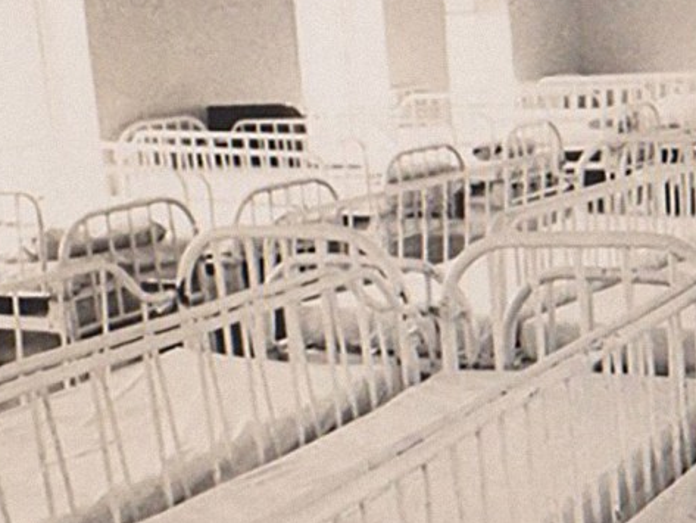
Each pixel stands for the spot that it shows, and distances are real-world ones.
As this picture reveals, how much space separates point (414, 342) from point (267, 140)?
363cm

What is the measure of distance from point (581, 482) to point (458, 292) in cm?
109

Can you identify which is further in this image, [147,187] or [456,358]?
[147,187]

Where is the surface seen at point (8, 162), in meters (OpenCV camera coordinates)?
(-1.47, -0.42, 6.88)

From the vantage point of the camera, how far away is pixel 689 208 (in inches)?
216

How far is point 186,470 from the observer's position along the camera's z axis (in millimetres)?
2966

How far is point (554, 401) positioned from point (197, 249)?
119 centimetres

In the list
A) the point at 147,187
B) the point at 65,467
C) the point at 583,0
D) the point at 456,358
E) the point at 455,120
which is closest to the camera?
the point at 65,467

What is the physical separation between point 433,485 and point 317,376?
0.77 meters

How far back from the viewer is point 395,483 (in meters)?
2.17

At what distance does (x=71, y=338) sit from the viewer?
4.02 metres

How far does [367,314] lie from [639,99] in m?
5.90

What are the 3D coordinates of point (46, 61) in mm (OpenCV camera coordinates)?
(-1344, -891, 7126)

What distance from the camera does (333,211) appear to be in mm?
4655

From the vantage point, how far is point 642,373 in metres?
2.99

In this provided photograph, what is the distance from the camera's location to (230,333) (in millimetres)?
3523

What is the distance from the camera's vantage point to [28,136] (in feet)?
23.2

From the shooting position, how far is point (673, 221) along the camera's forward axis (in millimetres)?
5316

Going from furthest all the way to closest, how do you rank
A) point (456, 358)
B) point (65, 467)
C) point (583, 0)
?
1. point (583, 0)
2. point (456, 358)
3. point (65, 467)

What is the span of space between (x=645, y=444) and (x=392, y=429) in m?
0.54

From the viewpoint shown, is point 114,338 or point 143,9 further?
point 143,9

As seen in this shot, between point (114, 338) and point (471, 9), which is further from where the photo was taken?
point (471, 9)

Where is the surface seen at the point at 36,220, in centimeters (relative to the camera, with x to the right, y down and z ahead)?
(-115, -15, 586)
